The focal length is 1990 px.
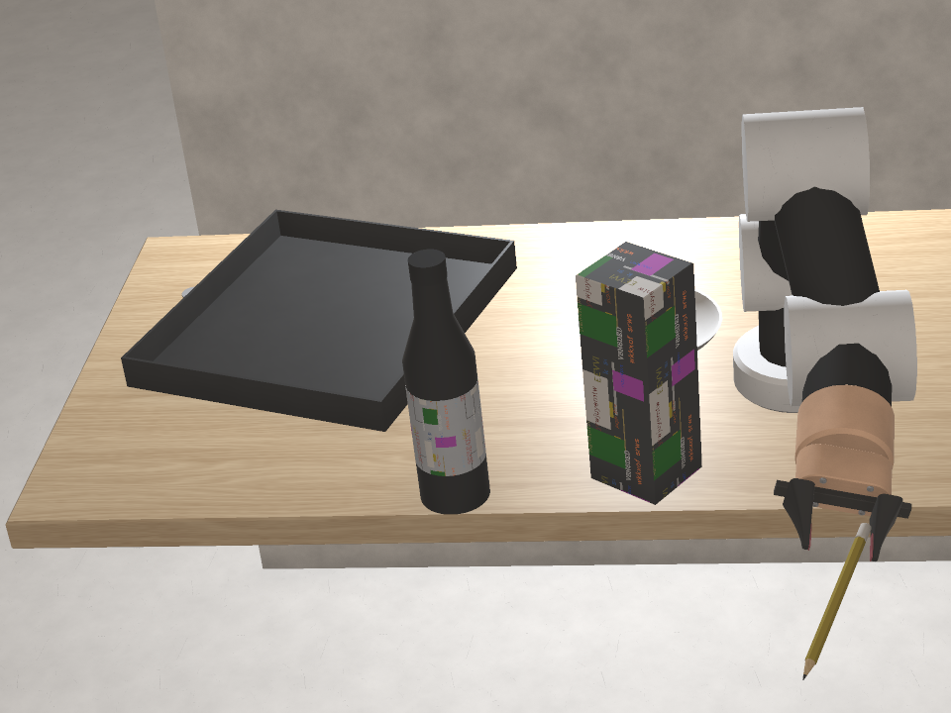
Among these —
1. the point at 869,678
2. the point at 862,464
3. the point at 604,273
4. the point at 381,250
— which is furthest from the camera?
the point at 869,678

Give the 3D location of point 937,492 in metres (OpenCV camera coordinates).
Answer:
(0.380, 0.112, 1.634)

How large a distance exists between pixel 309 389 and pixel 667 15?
670mm

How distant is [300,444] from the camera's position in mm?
1783

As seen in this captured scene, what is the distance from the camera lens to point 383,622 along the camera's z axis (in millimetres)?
2552

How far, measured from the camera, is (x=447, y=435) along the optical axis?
64.11 inches

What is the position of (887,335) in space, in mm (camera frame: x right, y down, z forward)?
(308, -16, 1487)

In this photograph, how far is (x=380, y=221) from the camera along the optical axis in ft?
7.76

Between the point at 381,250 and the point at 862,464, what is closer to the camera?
the point at 862,464

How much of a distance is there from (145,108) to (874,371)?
274.9 cm

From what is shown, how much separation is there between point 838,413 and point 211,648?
4.262 ft

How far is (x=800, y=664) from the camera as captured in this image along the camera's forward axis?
2.41 metres

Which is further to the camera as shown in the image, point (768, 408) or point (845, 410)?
point (768, 408)

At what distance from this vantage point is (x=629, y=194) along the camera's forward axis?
231.3cm

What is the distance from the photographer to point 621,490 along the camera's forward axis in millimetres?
1676

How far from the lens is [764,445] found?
1.71m

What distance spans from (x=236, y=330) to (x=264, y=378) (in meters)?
0.10
